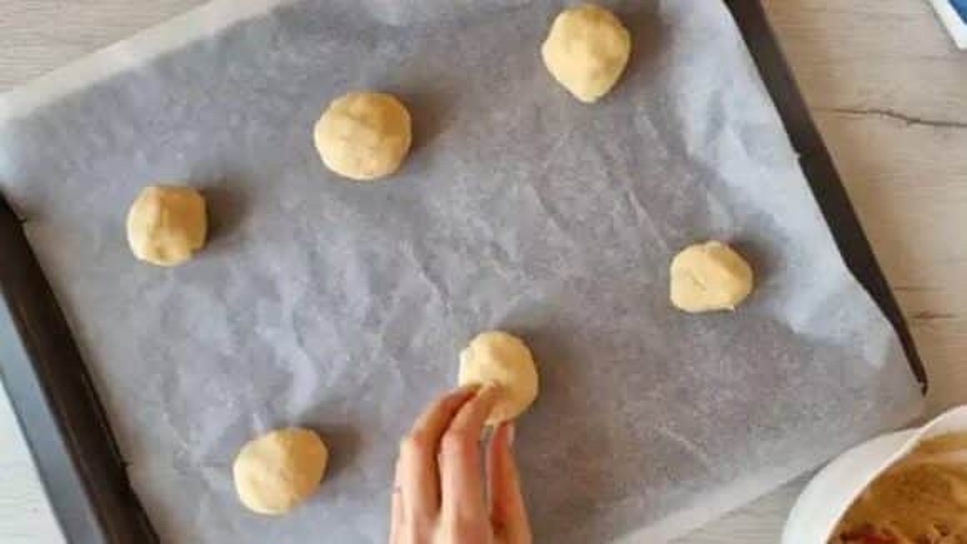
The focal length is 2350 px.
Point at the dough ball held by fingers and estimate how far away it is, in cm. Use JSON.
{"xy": [501, 372], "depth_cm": 107.3}
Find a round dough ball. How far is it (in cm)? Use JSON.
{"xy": [364, 136], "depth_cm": 107.9}
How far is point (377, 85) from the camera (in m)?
1.107
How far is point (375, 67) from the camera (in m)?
1.107
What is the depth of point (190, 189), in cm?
109.8
